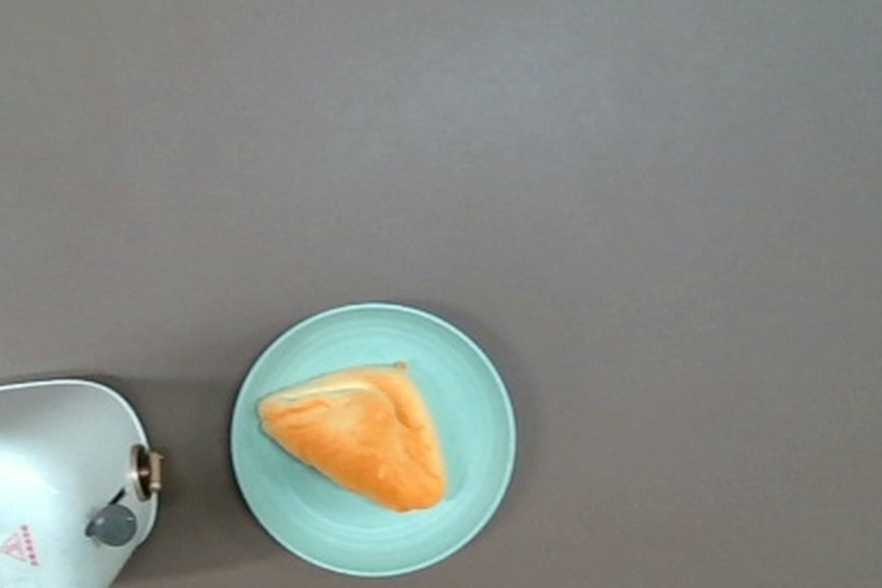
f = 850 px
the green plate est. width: 7.9 in
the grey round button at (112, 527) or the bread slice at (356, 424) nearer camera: The grey round button
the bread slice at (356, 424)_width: 3.6 in
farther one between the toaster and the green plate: The green plate
